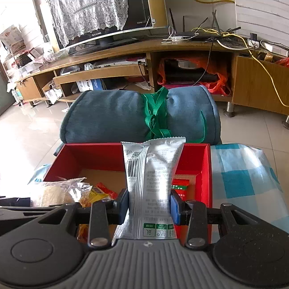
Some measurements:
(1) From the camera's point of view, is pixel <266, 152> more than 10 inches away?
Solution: Yes
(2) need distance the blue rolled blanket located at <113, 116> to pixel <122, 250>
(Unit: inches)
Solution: Just about 12.6 inches.
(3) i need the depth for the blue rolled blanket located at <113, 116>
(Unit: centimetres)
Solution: Around 34.9 centimetres.
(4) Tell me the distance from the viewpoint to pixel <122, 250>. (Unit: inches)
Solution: The camera is 2.0 inches from pixel <122, 250>.
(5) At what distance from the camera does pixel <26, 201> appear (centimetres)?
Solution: 16.2 centimetres or so.
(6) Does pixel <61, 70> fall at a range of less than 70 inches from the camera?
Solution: Yes
